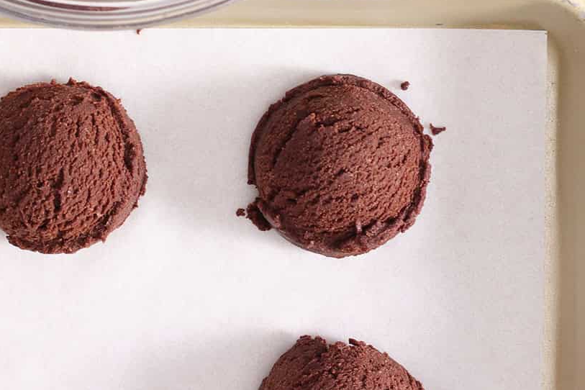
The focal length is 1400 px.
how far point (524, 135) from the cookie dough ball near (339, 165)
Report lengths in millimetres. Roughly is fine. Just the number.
67
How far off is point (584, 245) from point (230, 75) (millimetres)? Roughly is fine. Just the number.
124
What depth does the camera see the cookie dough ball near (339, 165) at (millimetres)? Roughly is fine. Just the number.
422
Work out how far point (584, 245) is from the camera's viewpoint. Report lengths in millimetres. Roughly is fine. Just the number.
440
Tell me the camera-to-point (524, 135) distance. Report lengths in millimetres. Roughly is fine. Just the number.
446
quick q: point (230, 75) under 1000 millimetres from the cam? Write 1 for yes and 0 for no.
1
